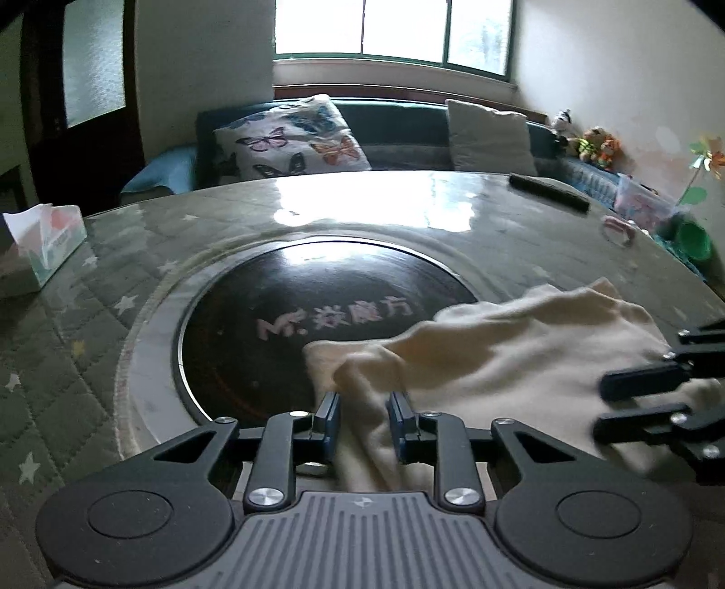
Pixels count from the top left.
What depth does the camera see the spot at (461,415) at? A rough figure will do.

16 cm

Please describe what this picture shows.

The picture shows a black gripper in front of a crumpled cream cloth on a table with a dark round centre, with a sofa, cushions and a window in the background.

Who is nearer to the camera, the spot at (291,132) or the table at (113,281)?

the table at (113,281)

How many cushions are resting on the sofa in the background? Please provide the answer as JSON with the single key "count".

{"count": 2}

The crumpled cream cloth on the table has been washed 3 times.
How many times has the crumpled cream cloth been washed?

The crumpled cream cloth has been washed 3 times.

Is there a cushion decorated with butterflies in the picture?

Yes, a cushion with a butterfly pattern is resting on the sofa.

